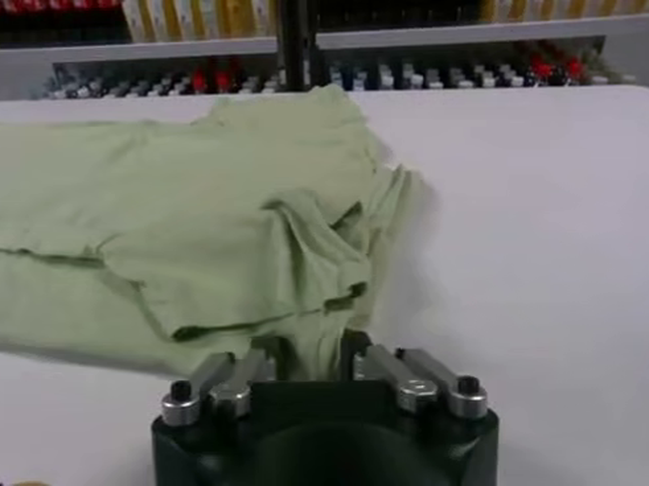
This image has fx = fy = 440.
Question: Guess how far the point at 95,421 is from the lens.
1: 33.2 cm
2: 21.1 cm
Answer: 2

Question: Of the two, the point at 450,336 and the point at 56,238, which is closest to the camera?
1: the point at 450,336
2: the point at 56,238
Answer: 1

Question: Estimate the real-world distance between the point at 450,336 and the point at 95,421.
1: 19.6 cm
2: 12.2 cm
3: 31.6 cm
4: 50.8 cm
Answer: 1

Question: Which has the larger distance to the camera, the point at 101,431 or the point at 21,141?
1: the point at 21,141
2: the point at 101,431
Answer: 1

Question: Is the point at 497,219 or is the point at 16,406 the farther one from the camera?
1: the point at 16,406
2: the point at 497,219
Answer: 2

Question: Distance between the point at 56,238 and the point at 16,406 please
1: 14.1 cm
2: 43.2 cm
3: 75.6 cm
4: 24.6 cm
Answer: 1

